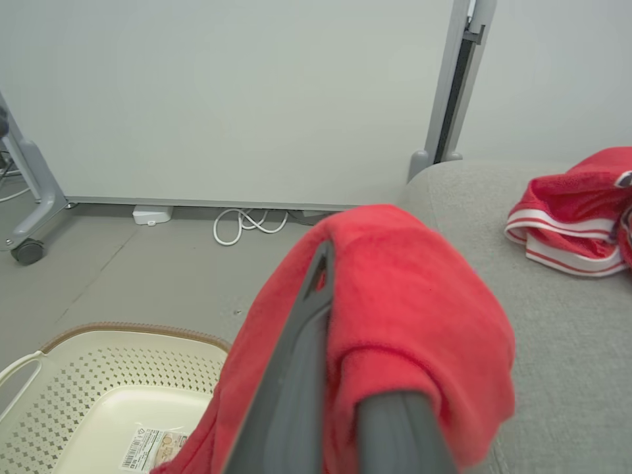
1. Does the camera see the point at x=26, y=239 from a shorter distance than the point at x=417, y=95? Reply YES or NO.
NO
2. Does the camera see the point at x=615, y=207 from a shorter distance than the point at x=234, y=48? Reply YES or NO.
YES
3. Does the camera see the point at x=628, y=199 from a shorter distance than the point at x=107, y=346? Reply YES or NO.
YES
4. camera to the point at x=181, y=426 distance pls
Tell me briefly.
About 50.1 cm from the camera.
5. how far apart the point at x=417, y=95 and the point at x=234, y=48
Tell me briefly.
Roughly 37.6 cm in a straight line.
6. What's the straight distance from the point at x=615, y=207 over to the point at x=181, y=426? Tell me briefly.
approx 60.8 cm
